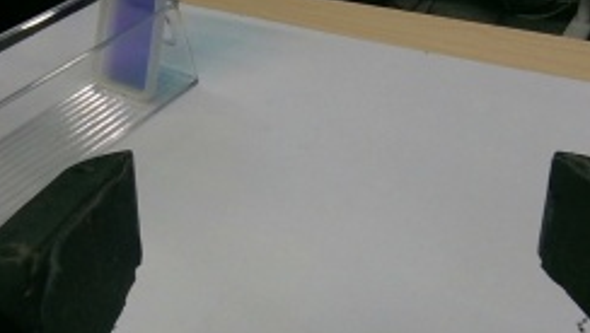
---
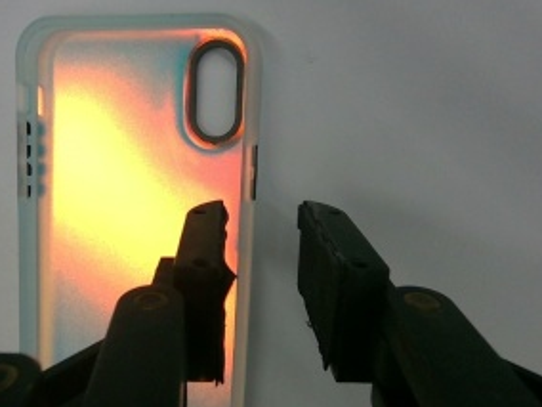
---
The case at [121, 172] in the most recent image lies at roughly 12.6 cm from the camera.
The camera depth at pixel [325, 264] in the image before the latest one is 27.9 cm.
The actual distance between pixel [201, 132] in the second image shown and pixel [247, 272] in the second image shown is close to 4.5 cm.
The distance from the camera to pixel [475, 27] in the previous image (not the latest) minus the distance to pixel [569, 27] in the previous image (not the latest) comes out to -104.7 cm.
